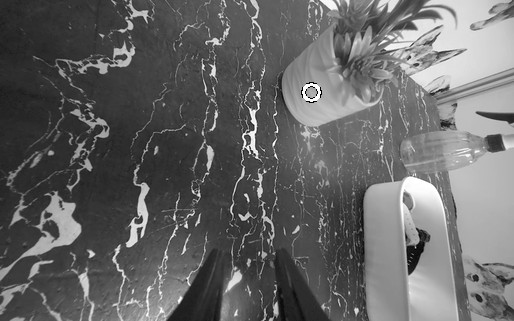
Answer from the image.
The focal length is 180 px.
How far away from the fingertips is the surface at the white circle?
18.8 centimetres
